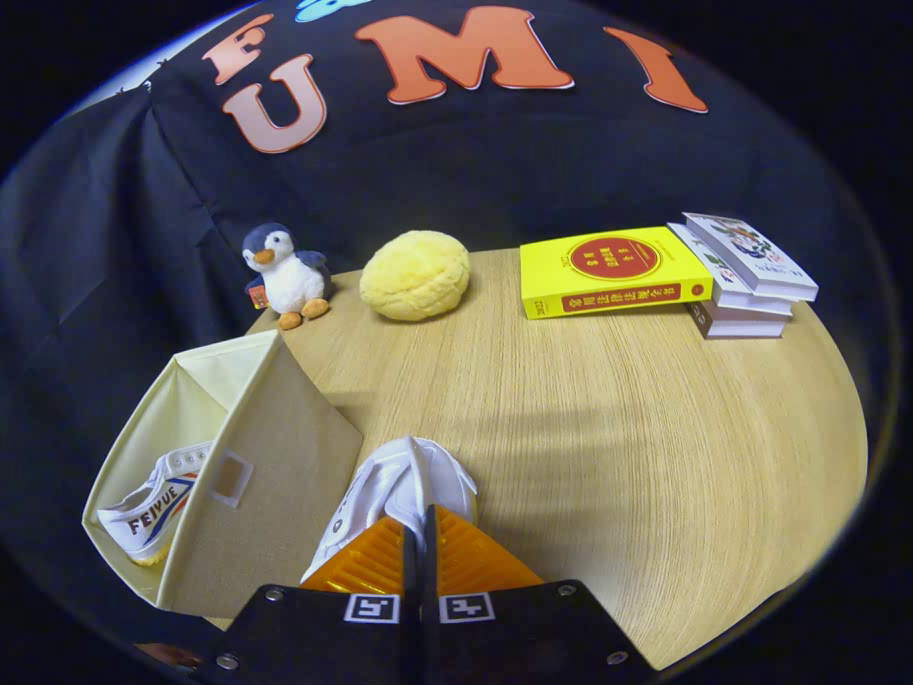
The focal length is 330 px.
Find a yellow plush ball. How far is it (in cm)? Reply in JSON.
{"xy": [414, 278], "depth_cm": 41.2}
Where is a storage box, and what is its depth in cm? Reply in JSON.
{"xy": [276, 446], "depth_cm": 22.4}
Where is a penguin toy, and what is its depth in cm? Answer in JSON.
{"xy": [294, 278], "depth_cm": 54.2}
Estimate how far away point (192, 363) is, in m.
0.290
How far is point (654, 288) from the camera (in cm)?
30.6
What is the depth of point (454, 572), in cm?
8.6
